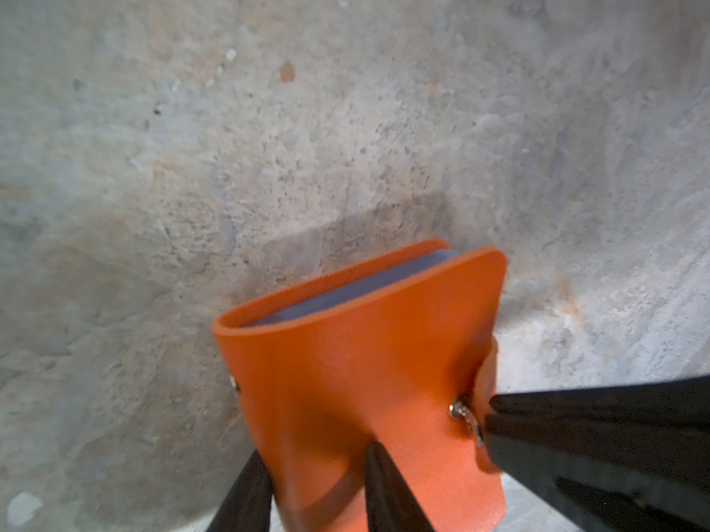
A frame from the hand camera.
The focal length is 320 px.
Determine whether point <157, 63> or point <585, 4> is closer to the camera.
Point <157, 63> is closer to the camera.
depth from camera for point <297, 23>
Approximately 7.0 centimetres.
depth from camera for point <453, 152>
Around 9.5 centimetres.
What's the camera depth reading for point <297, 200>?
Around 7.9 centimetres.
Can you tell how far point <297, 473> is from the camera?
The depth is 7.8 centimetres.
